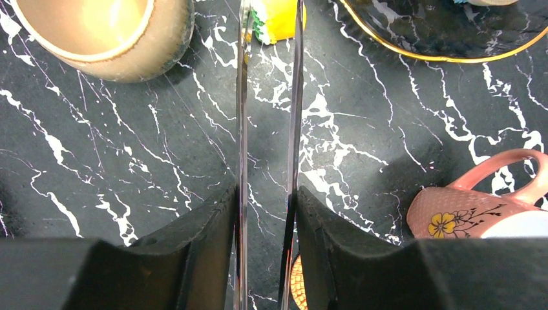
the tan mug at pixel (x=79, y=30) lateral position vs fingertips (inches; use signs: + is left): +4.9
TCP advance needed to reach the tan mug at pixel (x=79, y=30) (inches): 4.0
